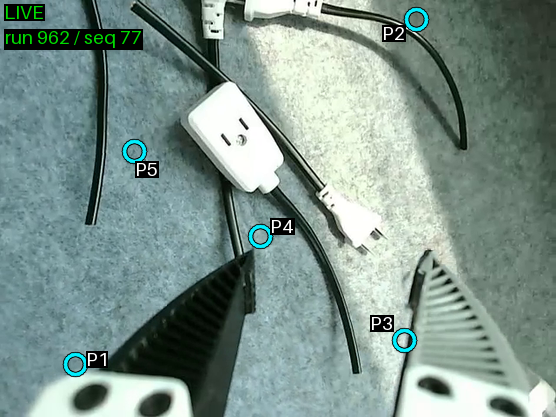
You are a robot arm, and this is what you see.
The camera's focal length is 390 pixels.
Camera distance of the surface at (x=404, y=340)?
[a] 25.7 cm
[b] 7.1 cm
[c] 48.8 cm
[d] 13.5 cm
a
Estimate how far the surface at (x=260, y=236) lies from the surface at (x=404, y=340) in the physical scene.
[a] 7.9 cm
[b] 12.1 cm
b
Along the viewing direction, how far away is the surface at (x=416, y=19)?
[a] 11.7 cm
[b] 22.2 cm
b
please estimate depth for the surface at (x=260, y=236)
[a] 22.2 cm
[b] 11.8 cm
a
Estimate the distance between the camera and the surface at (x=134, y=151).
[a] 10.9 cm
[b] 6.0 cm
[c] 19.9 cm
c
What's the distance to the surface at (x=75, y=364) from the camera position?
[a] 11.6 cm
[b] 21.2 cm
b
